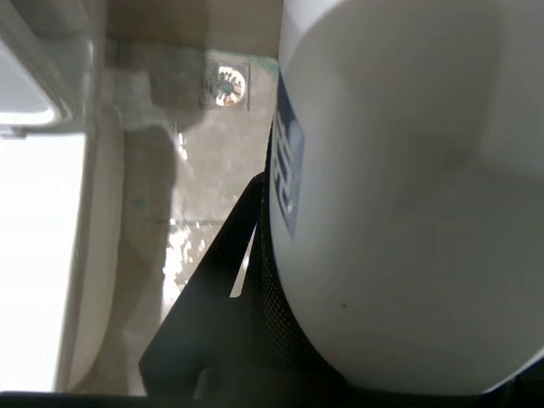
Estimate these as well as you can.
Check which of the spot at pixel x=70, y=173 and the spot at pixel x=192, y=188 is farther from the camera.
The spot at pixel x=192, y=188 is the more distant one.
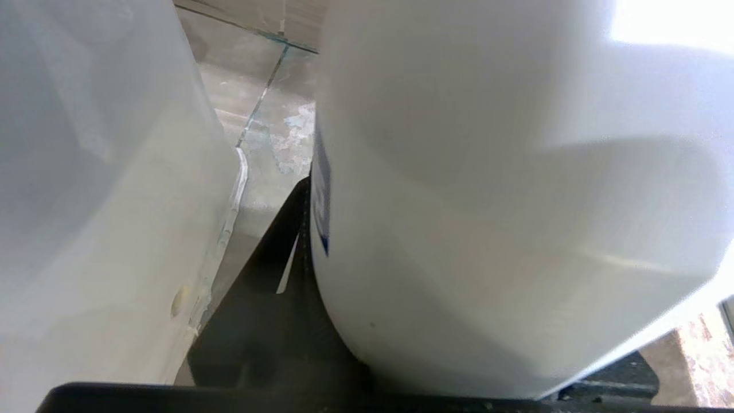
Check which of the spot at pixel x=231, y=30 and the spot at pixel x=230, y=112 is farther from the camera.
The spot at pixel x=231, y=30 is the more distant one.
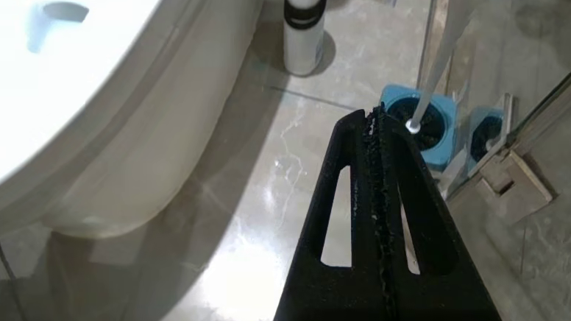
Check which of the spot at pixel x=85, y=71 and the spot at pixel x=157, y=101 is farther from the camera.
The spot at pixel x=157, y=101 is the more distant one.
